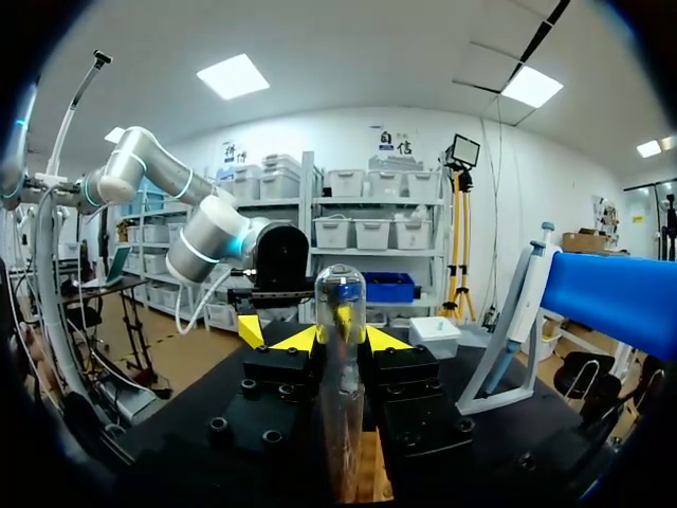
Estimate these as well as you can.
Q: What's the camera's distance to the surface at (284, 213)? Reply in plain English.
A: Looking through the camera, the surface at (284, 213) is about 230.1cm away.
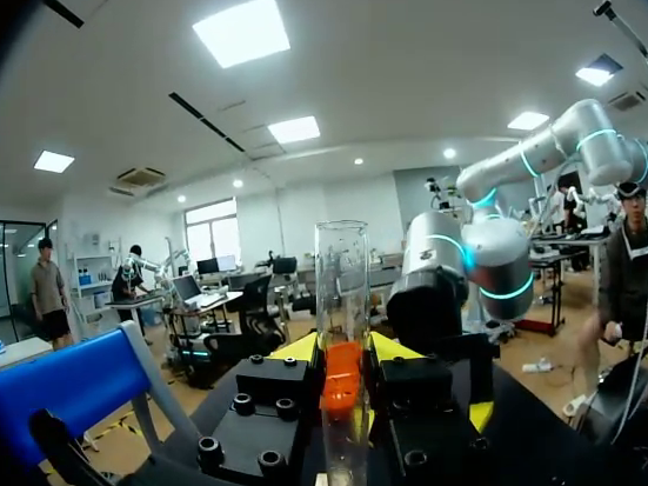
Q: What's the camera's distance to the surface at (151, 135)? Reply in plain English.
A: Looking through the camera, the surface at (151, 135) is about 224.0cm away.
